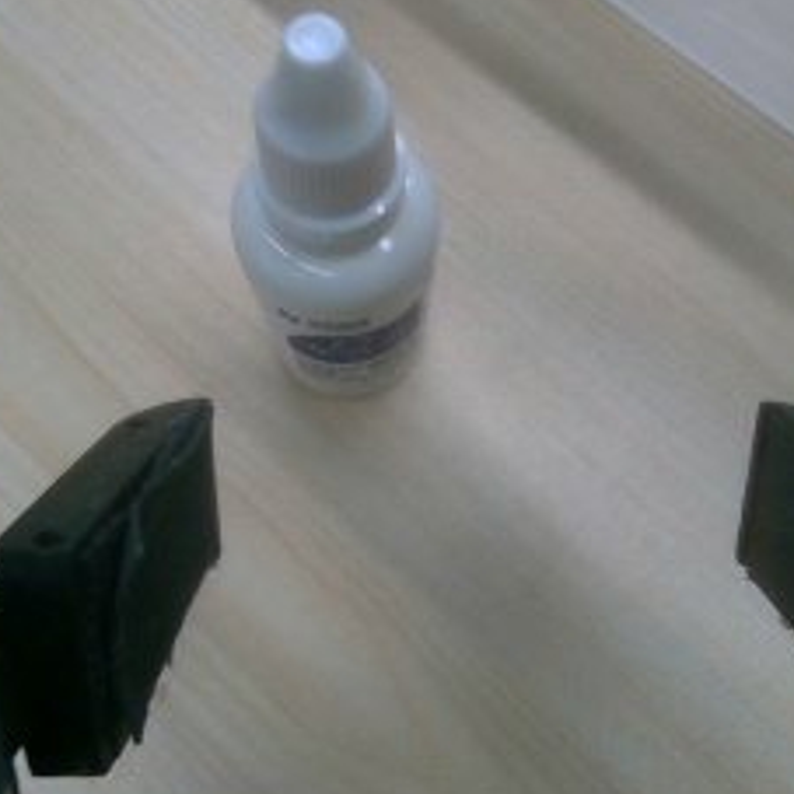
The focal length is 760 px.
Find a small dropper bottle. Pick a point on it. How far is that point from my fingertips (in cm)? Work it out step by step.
Where the fingertips would meet: pixel (467, 450), depth ≈ 11.2 cm
Small dropper bottle: pixel (337, 218), depth ≈ 9.5 cm
Forward = object depth − fingertip depth = 9.5 − 11.2 = -1.7 cm
Right of the fingertips ≈ -1.8 cm
Down from the fingertips ≈ -3.0 cm
Straight-line distance = √(forward² + right² + down²) = √((-1.7)² + (-1.8)² + (-3.0)²) = 3.9 cm
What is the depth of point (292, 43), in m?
0.08
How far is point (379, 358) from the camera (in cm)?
13.0
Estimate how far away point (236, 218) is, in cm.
10.8
